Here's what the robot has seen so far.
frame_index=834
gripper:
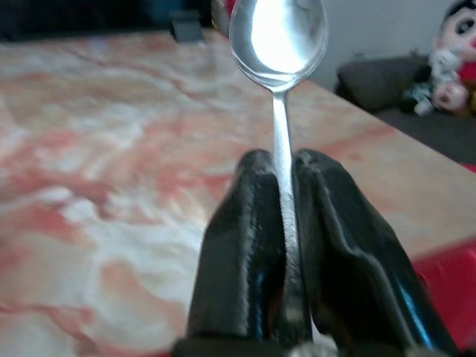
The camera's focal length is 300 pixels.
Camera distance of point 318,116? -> 401 mm
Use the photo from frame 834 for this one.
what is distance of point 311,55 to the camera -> 120 mm
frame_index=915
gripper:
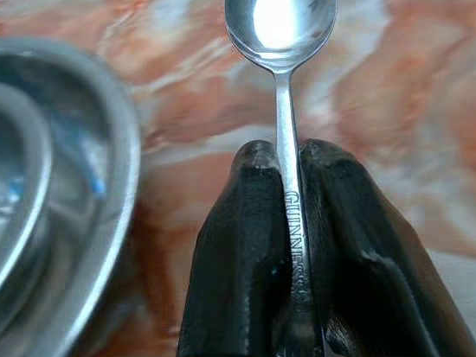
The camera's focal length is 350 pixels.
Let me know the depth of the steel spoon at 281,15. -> 120 mm
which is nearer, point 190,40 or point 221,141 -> Point 221,141
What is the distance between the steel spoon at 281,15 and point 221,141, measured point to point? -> 55 mm
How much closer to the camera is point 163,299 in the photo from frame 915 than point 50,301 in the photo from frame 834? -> 54 mm
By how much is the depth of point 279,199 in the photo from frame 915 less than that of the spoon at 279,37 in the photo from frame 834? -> 59 mm
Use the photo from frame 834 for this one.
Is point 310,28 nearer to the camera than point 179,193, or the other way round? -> Point 310,28
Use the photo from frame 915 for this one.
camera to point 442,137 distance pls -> 130 mm
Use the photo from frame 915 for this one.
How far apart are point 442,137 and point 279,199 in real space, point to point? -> 98 mm
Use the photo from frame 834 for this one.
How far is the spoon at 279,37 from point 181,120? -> 280 mm
